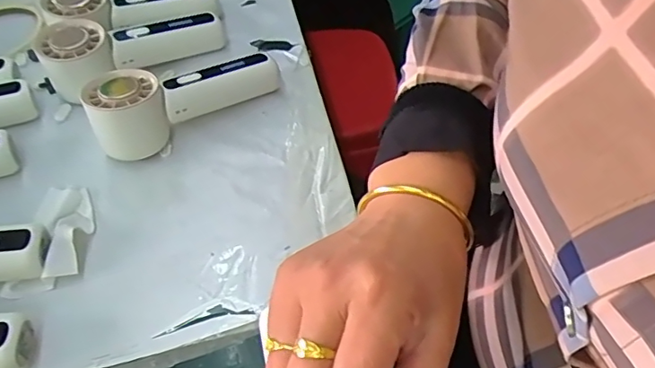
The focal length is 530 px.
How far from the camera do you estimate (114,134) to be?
1.323ft

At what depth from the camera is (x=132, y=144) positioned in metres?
0.411

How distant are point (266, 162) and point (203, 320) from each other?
0.136m

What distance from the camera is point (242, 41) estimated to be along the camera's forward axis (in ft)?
1.712

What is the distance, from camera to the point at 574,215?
169 mm

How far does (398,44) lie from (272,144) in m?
0.998

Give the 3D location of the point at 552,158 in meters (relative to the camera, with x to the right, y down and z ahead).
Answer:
(0.076, -0.009, 0.179)

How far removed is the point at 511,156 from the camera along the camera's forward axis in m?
0.198

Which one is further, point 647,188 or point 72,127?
point 72,127

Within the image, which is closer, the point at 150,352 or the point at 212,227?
the point at 150,352

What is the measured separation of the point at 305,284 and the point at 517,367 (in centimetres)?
13.9

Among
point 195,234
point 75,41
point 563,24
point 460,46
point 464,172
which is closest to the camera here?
point 563,24

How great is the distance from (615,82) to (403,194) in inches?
5.28

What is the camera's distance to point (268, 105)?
0.465 meters

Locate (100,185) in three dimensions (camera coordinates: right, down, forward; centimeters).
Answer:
(-18.0, 0.1, 42.2)

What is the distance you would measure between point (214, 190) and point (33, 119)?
0.606 ft

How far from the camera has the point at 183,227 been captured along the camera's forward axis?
1.296 feet

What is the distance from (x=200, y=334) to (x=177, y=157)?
6.09 inches

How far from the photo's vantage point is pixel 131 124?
0.399 m

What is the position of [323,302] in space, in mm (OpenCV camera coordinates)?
(-2, 50, 224)

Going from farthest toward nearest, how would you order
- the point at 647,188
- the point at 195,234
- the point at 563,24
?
the point at 195,234, the point at 563,24, the point at 647,188

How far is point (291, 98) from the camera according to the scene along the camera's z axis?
470mm

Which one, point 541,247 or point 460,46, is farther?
point 460,46
